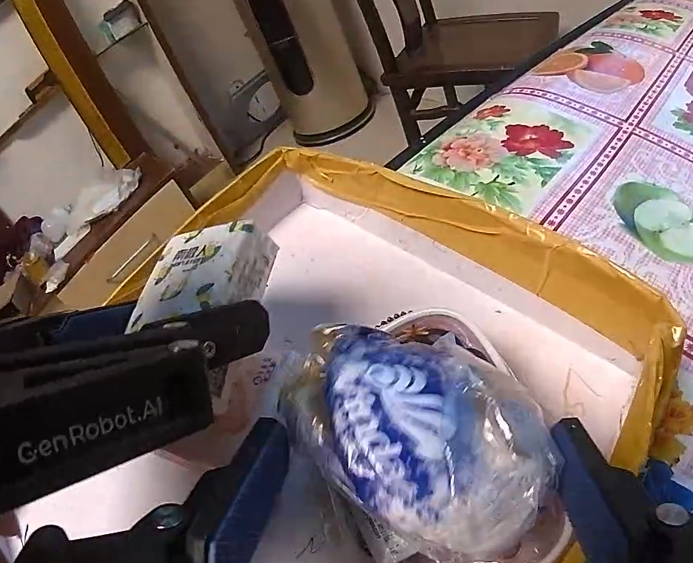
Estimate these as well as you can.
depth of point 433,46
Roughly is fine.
The camera is separated from point 433,46 by 108 centimetres.

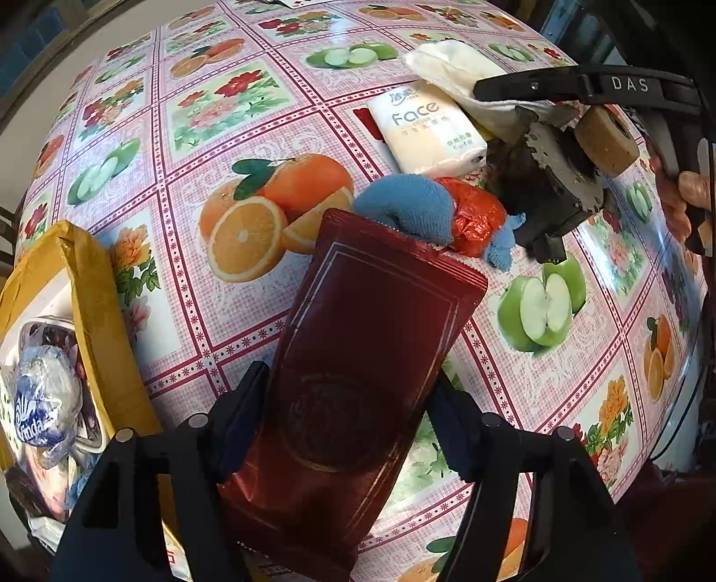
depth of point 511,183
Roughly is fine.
The camera is separated from point 511,183 by 12 centimetres.

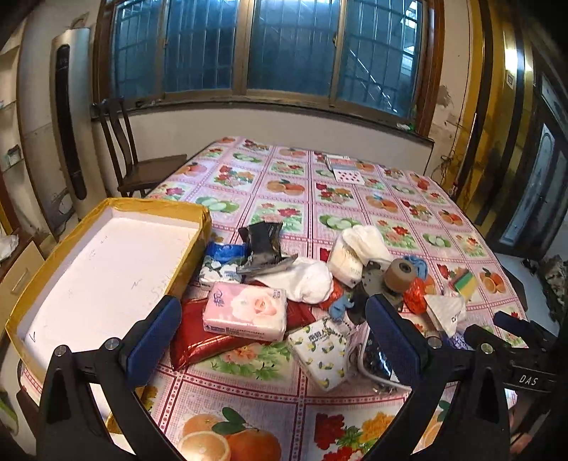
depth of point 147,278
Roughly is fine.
The camera is separated from point 147,278 by 26 centimetres.

